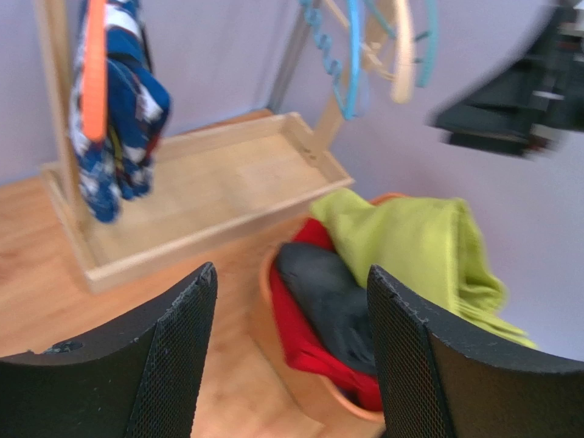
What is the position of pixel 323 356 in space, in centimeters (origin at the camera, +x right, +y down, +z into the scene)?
(3.4, 14.9, 42.5)

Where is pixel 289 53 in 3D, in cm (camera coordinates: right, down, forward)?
(-0.6, -39.3, 94.0)

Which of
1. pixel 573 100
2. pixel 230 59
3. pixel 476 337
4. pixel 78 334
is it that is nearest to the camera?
pixel 476 337

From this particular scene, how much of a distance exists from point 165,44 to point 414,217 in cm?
53.5

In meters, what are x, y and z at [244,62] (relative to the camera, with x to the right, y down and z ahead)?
(-0.105, -0.344, 0.873)

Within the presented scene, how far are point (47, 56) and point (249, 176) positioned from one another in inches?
19.50

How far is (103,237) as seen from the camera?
672 millimetres

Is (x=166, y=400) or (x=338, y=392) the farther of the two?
(x=338, y=392)

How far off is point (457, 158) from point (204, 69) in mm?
529

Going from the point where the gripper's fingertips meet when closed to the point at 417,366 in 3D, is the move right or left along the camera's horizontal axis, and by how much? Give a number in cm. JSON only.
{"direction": "right", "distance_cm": 2.8}

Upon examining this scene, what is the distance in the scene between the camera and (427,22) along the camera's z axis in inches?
27.10

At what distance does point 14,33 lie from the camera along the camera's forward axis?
1.716 ft

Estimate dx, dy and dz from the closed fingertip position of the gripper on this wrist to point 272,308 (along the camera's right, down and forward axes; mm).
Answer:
(-26, 95, 361)

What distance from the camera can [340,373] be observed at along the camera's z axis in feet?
1.441

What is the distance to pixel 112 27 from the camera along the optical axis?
349 millimetres

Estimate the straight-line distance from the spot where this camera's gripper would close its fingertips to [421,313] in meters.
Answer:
0.060

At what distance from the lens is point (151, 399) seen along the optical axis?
81 millimetres

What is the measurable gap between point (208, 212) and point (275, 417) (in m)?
0.387

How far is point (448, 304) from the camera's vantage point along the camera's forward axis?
0.382m

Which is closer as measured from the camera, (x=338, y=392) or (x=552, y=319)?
(x=338, y=392)

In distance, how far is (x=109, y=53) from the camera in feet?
1.089

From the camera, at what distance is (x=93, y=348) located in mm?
74

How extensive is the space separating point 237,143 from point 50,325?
1.730 ft

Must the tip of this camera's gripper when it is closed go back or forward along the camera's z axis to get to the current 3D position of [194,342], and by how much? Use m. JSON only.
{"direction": "back", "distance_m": 0.033}

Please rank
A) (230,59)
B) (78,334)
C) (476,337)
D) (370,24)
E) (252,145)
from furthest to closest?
(252,145) → (230,59) → (370,24) → (78,334) → (476,337)

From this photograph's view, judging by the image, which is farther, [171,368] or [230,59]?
[230,59]

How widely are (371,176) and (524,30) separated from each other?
40.0 centimetres
